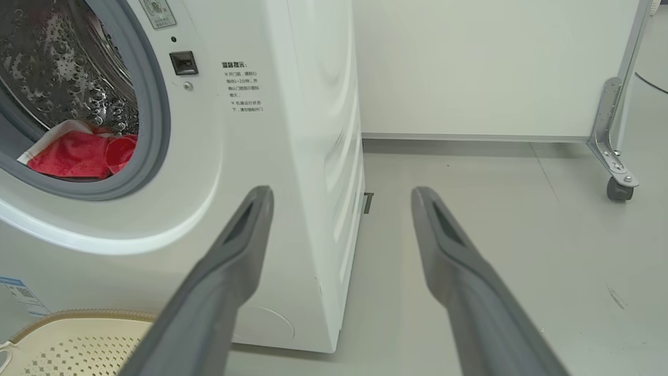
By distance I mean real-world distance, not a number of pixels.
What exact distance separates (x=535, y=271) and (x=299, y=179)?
51.3 centimetres

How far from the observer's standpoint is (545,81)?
77.1cm

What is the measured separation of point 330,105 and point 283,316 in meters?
0.284

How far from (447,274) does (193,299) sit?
2.07 inches

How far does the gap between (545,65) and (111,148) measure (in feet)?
2.744

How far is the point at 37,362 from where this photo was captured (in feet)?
1.541

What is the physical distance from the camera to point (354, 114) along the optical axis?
2.123 ft

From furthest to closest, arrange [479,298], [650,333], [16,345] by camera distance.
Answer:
[650,333] → [16,345] → [479,298]

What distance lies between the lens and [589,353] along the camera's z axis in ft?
1.675

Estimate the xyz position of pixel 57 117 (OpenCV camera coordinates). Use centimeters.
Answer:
(-40.2, -10.2, 49.1)

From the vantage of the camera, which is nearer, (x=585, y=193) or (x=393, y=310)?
(x=393, y=310)

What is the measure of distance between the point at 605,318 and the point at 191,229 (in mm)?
619

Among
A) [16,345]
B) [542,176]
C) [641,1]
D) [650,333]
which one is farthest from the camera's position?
[542,176]

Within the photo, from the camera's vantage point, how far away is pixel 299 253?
1.303 ft

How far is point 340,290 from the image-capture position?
540 mm

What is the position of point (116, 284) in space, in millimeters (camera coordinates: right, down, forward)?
(-301, 134, 489)

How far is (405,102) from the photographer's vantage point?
870mm

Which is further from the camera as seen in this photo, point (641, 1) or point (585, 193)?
point (585, 193)

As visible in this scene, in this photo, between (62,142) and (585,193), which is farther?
(585,193)

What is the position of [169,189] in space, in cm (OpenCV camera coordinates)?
(-18.3, 0.2, 39.2)

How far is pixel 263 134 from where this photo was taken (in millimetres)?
308

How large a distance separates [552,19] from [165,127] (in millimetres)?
758

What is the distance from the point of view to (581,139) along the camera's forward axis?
0.844m
